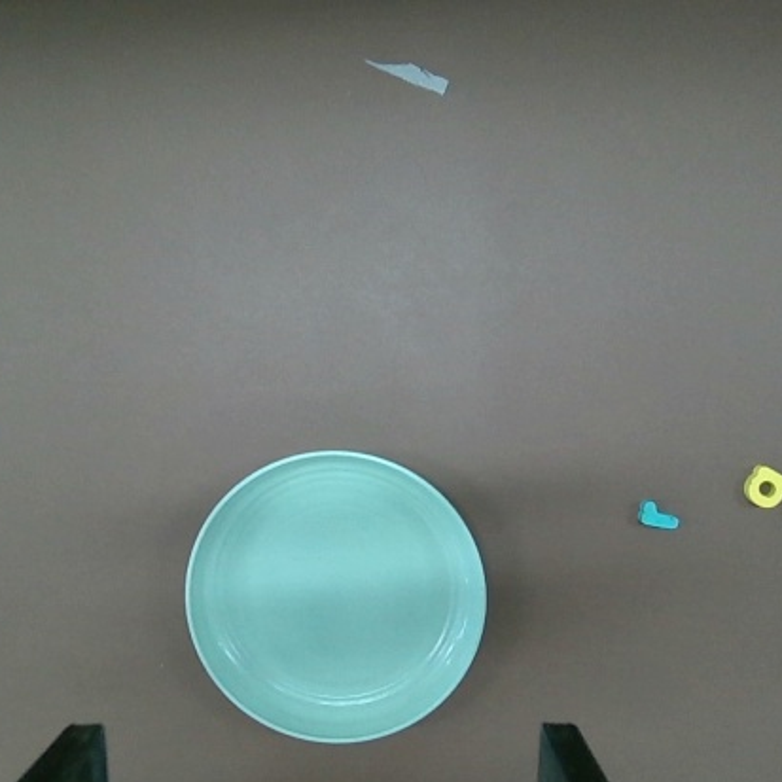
How far must the jaws travel forward to reach the level of the pale mint-green plate at pixel (x=337, y=597)?
Options: 16.5 cm | 33.3 cm | 8.2 cm | 67.1 cm
33.3 cm
